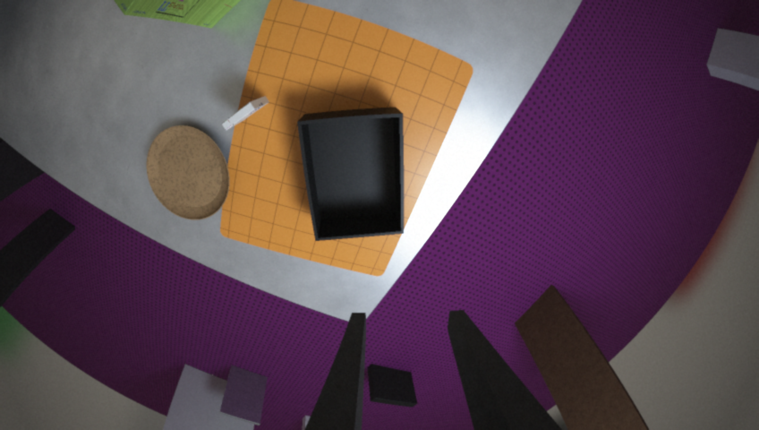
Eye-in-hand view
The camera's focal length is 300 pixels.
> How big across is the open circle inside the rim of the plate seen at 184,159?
13.9 centimeters
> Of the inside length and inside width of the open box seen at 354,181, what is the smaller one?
10.6 centimeters
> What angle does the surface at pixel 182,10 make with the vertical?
0 degrees
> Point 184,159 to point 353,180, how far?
24.3 centimeters
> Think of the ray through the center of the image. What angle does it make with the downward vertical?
29 degrees
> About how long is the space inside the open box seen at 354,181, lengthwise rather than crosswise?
14.4 centimeters
